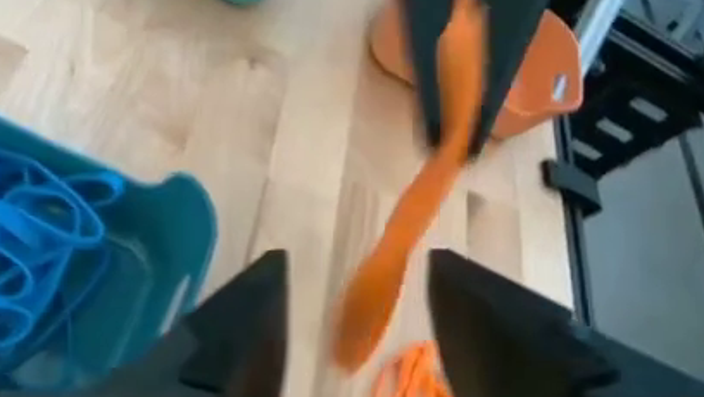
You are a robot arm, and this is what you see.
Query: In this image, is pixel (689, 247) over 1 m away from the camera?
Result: Yes.
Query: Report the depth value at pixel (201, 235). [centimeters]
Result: 22.2 cm.
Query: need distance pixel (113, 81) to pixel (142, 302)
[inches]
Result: 5.0 in.
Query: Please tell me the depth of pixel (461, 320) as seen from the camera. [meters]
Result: 0.091 m.
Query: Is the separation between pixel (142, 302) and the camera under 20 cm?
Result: No.
